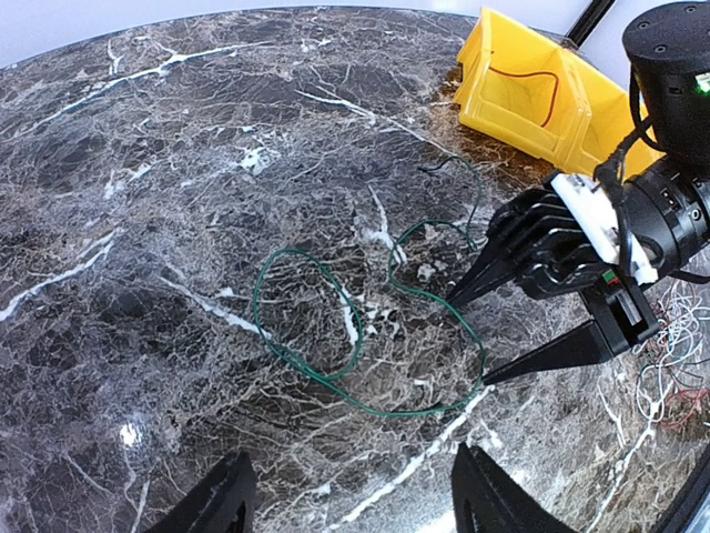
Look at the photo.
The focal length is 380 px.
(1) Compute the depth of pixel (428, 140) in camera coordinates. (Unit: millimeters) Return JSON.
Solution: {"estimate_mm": 341}
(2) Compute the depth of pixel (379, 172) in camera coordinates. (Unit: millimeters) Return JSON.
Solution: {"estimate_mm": 310}
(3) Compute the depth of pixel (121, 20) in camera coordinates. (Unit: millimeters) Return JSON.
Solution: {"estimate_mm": 338}
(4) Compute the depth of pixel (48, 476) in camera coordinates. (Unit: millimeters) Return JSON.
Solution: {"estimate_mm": 162}
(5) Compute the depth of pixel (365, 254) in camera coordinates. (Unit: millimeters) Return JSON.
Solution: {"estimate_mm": 276}
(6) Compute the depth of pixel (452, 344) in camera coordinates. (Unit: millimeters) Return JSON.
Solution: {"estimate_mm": 262}
